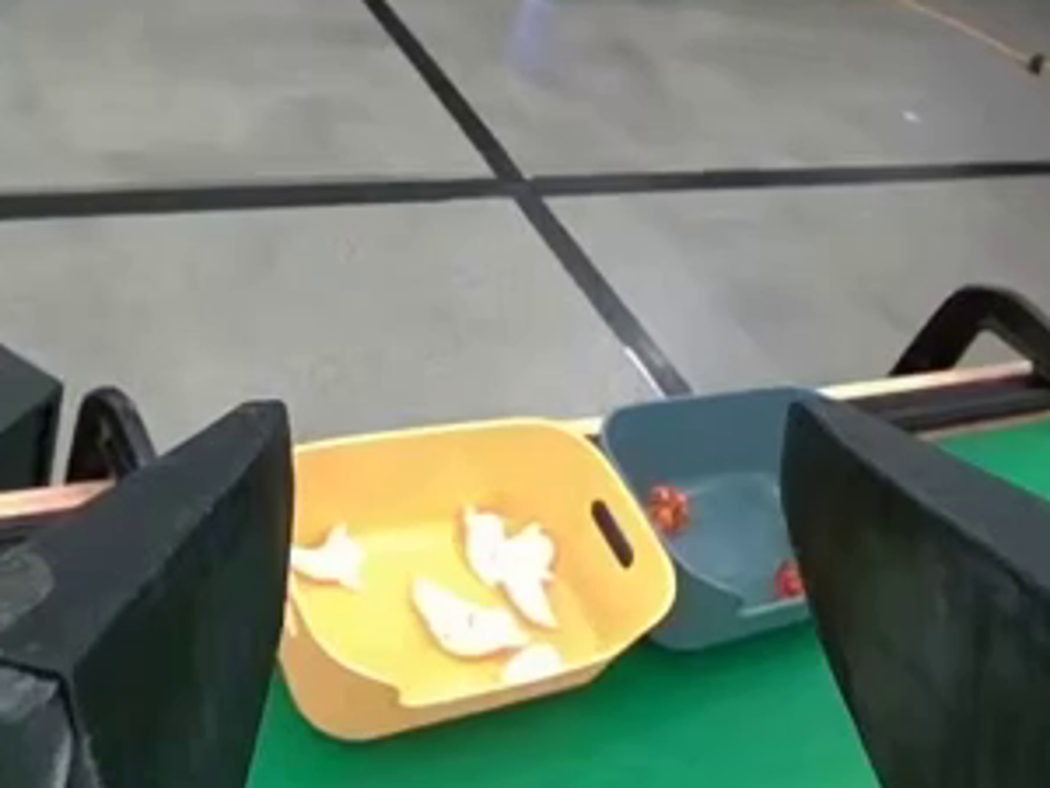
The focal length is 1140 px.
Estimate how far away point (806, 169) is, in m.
2.674
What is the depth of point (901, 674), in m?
0.085
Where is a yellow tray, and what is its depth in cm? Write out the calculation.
Location: (390, 481)
Edges: (455, 425), (488, 710)
Size in pixels = √((488 - 455)² + (710 - 425)²) = 287 px
True size ≈ 11.8 cm
Distance = focal length · true size / size in pixels = 1140 · 11.8 / 287 = 46.9 cm
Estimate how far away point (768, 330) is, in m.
2.102
